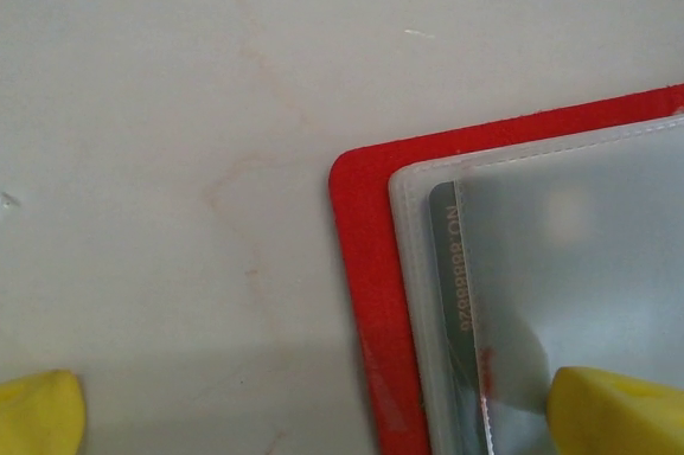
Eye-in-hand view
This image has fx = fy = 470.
lateral and vertical end effector move to the dark grey VIP credit card located at x=442, y=199 ... Right 2.6 centimetres, up 3.5 centimetres
claw tip to the red card located at x=360, y=173 distance ... 4.5 centimetres
axial distance tip to the card holder located at x=569, y=220 ... 1.8 centimetres
jaw alignment to the card holder located at x=569, y=220 ... Right 5.3 centimetres, up 3.0 centimetres
the dark grey VIP credit card located at x=442, y=199 forward offset from the jaw tips along the gripper's axis ... 1.8 centimetres
